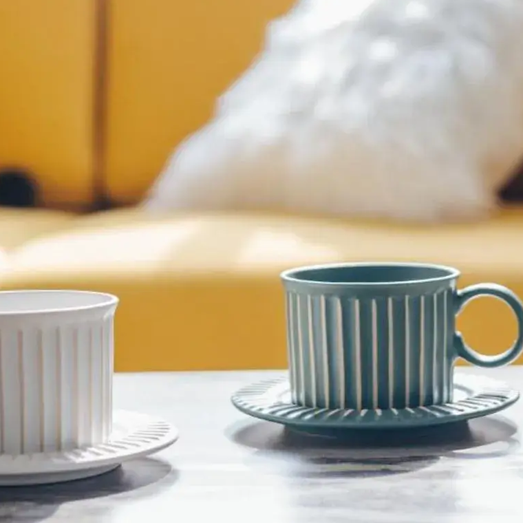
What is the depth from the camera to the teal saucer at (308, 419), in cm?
81.7
